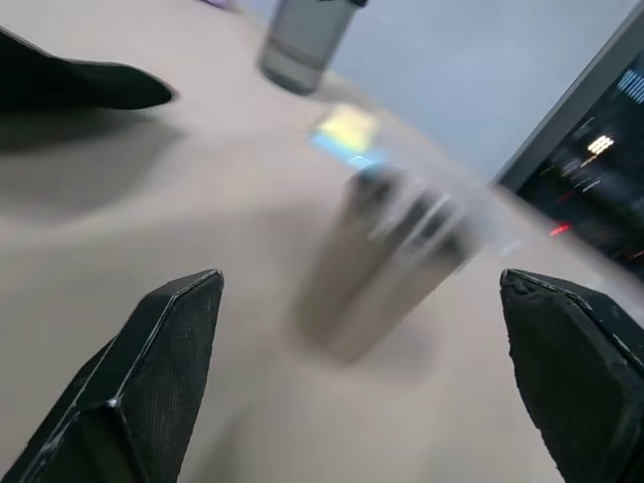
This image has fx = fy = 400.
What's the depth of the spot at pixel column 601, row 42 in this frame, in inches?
31.6
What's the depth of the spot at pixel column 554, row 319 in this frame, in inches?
3.0
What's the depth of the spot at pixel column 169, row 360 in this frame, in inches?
2.7
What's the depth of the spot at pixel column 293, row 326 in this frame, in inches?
7.6
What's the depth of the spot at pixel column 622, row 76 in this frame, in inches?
34.1
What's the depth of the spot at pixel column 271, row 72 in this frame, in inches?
18.6
